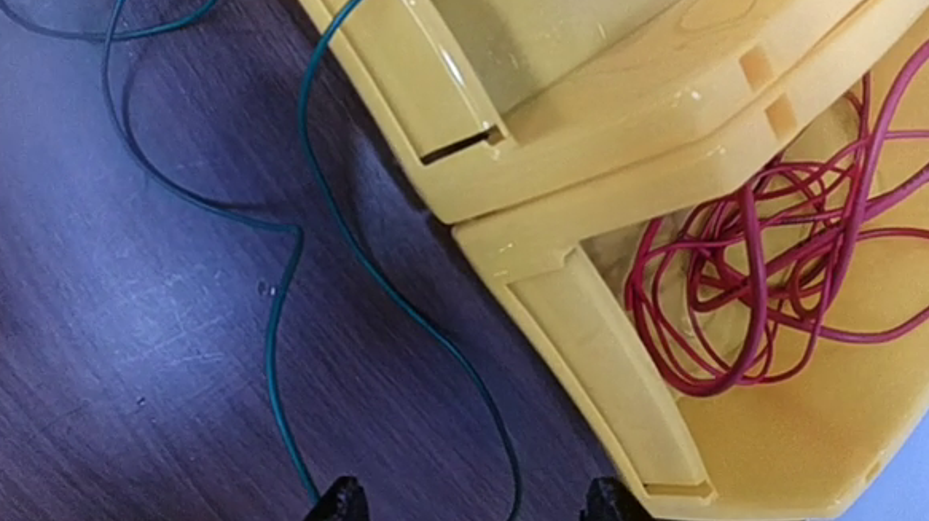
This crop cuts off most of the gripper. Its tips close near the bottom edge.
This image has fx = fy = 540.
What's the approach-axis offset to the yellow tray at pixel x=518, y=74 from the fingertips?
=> 8.9 cm
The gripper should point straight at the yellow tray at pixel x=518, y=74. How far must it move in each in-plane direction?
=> right by 1.2 cm and up by 6.5 cm
